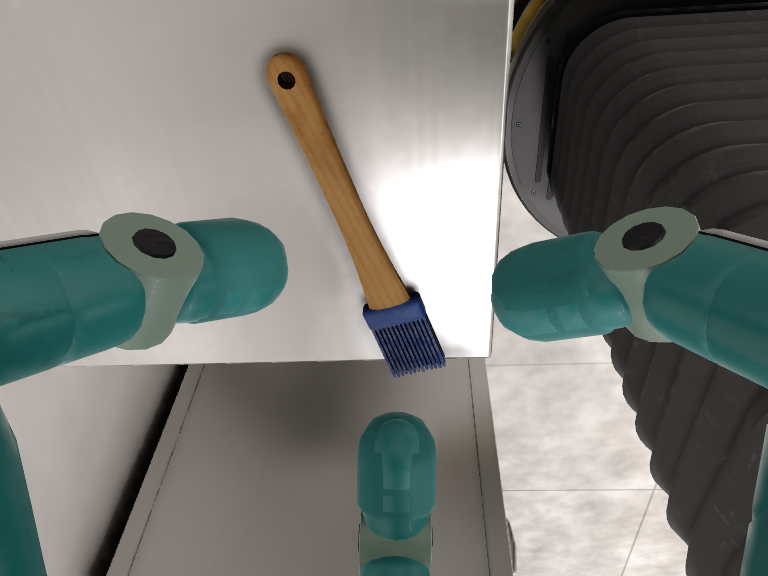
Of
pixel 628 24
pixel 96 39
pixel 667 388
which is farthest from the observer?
pixel 628 24

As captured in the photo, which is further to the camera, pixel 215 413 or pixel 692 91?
pixel 215 413

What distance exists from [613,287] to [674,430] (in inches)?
18.95

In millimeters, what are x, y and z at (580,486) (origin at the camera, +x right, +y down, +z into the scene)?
(643, 650, 1977)

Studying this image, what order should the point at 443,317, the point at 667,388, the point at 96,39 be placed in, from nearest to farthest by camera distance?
the point at 96,39 < the point at 443,317 < the point at 667,388

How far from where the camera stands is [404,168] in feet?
1.008

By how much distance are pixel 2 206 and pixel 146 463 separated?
960 mm

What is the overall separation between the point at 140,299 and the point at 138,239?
0.010 m

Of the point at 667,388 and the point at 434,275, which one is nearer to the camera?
the point at 434,275

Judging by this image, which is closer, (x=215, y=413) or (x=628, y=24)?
(x=628, y=24)

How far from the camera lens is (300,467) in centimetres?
108.5

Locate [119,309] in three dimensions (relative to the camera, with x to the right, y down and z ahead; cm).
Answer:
(-3.8, 0.3, 8.6)

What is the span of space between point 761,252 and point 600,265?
0.075 ft

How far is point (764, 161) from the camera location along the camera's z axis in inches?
19.88

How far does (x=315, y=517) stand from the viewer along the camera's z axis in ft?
3.302

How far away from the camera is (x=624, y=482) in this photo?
1.954 metres

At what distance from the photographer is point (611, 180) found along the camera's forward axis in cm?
67.9

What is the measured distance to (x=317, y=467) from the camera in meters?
1.082

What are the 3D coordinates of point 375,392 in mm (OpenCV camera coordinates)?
(-17, 209, 1210)

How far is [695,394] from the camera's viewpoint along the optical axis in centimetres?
47.6

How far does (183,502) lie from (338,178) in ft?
3.005

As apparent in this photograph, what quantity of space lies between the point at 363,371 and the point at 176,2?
1041 mm

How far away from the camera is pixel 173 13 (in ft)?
0.866
